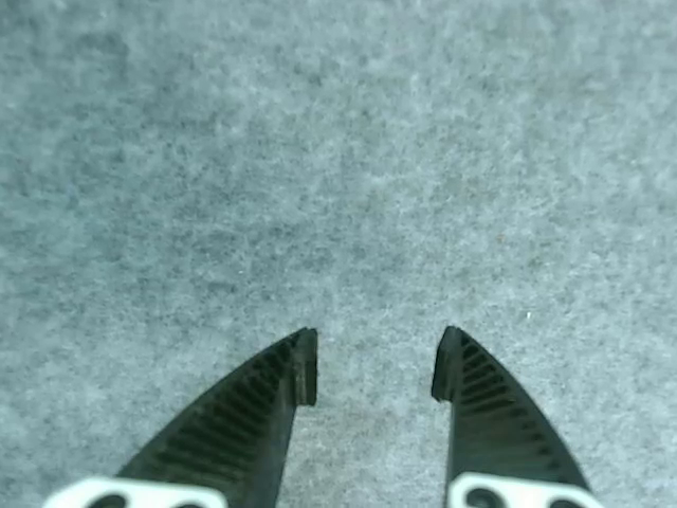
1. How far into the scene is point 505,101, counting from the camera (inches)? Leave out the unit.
5.2
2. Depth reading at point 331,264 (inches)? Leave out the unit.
5.5
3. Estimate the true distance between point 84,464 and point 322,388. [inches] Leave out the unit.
3.1
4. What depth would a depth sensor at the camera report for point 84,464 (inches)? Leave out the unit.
6.0
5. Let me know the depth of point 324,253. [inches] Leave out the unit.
5.5
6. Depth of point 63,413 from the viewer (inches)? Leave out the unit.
5.8
